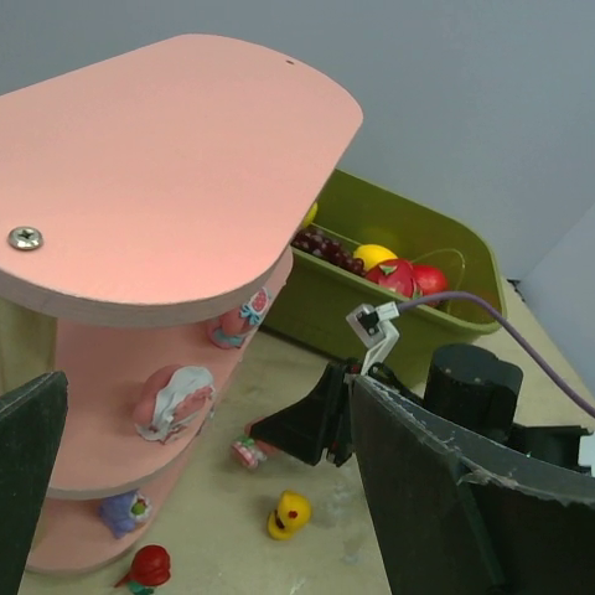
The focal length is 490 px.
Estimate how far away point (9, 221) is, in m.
0.197
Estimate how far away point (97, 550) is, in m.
0.421
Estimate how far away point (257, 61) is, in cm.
43.2
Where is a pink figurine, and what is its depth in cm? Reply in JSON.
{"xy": [179, 391], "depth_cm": 29.4}
